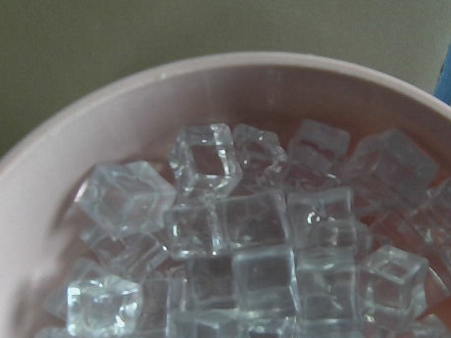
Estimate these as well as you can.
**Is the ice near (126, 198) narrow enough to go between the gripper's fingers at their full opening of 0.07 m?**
Yes

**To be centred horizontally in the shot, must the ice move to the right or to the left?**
Right

